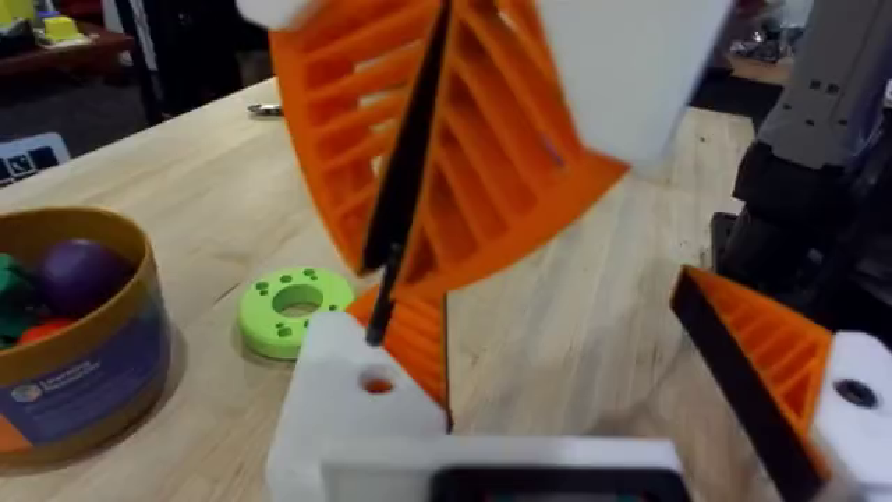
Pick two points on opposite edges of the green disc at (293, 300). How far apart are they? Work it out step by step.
Real span ≈ 8.6 cm
Edges: (248, 346), (325, 269)
Span in pixels = √((325 - 248)² + (346 - 269)²) = 109 px
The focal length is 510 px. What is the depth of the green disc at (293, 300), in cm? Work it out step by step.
Depth = focal length × real span / span in pixels = 510 × 8.6 / 109 = 40.2 cm
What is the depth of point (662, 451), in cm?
9.0
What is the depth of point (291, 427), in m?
0.115
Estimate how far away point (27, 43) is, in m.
1.259
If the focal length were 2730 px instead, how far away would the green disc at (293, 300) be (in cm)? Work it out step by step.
Depth = focal length × real span / span in pixels = 2730 × 8.6 / 109 = 215.4 cm
